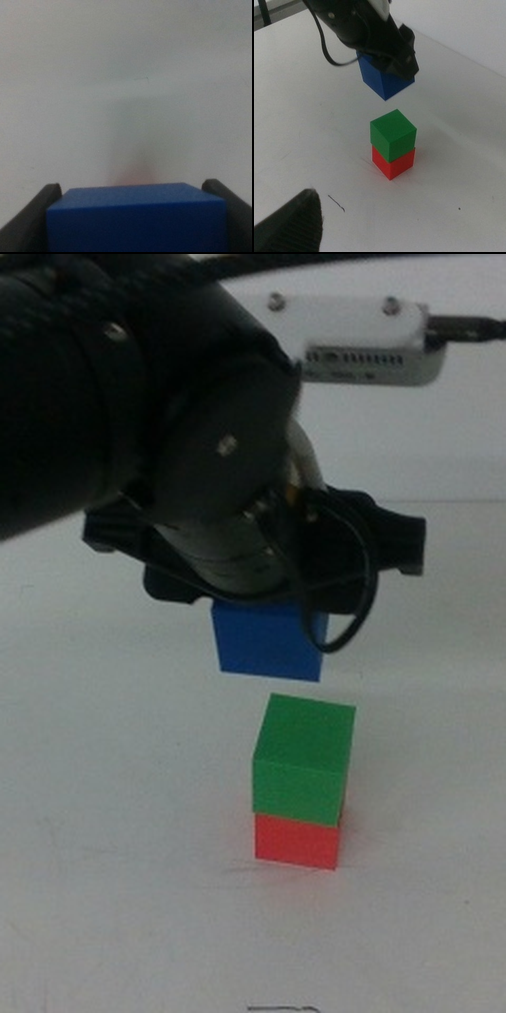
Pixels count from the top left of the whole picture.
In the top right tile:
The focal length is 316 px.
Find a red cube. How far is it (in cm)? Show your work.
Pixel: (392, 163)
Edge pixels: (373, 163), (412, 165)
Apparent span = sqrt((412 - 373)**2 + (165 - 163)**2) = 39 px
Physical span ~ 6.5 cm
Depth = focal length * physical span / apparent span = 316 * 6.5 / 39 = 52.7 cm
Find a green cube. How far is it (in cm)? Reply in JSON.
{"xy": [393, 132], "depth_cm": 45.4}
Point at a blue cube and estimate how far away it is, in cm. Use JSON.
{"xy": [382, 78], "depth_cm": 36.0}
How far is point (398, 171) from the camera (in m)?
0.514
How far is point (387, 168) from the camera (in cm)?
50.2
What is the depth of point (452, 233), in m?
0.461
